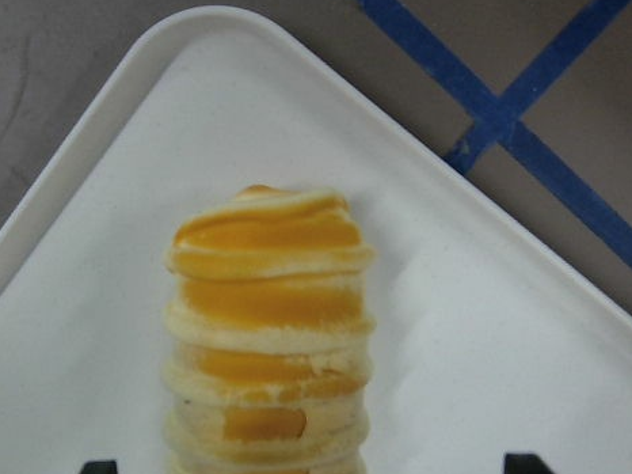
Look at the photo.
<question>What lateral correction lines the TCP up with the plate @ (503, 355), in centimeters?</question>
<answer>Right 7.3 centimeters</answer>
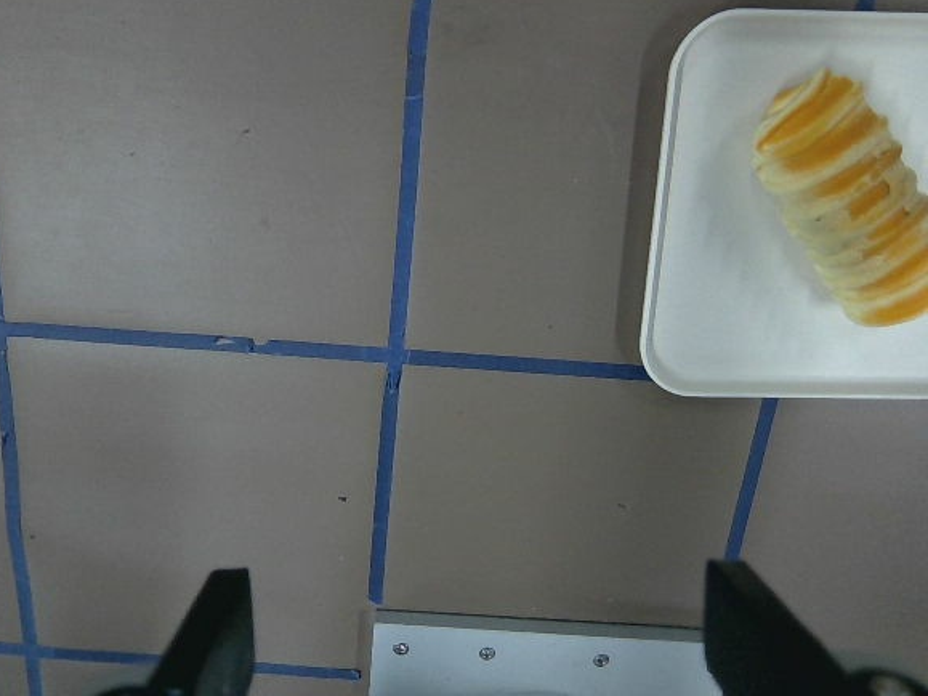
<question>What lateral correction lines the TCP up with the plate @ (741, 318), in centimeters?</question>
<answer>Right 18.2 centimeters</answer>
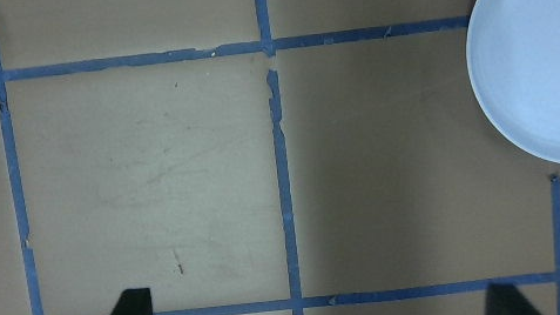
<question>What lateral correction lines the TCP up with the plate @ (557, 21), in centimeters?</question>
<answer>Right 22.7 centimeters</answer>
